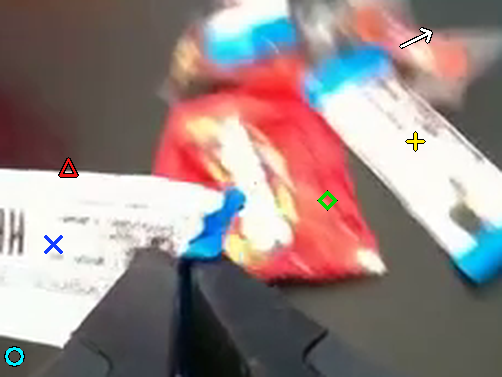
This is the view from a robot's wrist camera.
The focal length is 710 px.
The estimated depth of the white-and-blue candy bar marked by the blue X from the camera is 4.6 inches.
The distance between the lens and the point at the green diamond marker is 10.2 inches.
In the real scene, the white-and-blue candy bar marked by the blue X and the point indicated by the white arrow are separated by 8.0 inches, point to point.
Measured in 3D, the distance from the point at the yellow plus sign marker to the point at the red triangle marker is 5.5 inches.
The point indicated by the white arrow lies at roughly 11.1 inches from the camera.
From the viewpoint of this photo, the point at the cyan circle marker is 10.5 inches away.
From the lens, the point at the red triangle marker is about 11.7 inches away.
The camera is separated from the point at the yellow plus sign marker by 10.2 inches.
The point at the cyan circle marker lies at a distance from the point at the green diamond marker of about 5.2 inches.
